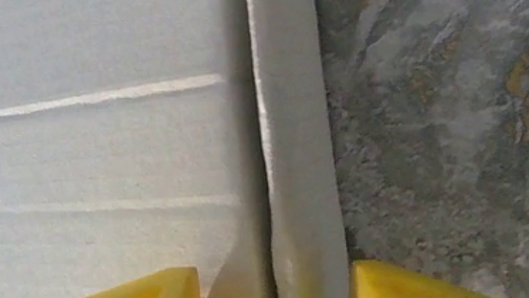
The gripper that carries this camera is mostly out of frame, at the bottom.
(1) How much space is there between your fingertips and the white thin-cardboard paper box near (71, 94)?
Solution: It measures 6.7 centimetres.
